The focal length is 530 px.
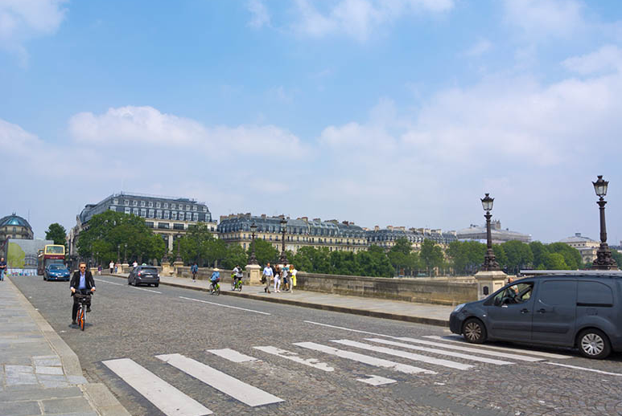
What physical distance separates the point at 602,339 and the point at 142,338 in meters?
9.27

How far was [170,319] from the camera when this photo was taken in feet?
51.0

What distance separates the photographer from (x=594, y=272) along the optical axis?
1017 cm

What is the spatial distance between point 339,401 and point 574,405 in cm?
273

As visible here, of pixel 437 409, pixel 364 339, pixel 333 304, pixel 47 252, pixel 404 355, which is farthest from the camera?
pixel 47 252

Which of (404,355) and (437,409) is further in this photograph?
(404,355)

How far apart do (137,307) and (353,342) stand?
37.1 ft

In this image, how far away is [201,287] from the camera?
34557 mm

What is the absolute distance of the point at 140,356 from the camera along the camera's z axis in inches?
373

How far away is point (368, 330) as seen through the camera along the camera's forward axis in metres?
13.7

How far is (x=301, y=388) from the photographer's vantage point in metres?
6.97

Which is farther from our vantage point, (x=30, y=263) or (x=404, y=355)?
(x=30, y=263)

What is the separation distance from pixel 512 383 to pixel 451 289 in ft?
44.0

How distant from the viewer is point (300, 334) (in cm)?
1241

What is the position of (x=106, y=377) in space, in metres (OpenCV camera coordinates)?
(-3.01, 2.51, 7.74)

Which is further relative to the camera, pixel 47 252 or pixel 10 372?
pixel 47 252

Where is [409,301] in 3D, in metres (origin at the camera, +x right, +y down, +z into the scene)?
(4.14, 3.95, 22.09)

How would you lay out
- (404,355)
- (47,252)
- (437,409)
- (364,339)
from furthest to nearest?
(47,252) → (364,339) → (404,355) → (437,409)

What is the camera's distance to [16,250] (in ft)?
209

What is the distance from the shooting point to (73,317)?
13.7m

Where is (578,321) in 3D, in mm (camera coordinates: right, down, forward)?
(5054, 2150, 9869)

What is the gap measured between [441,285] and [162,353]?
13699mm

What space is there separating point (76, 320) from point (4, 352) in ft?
15.6
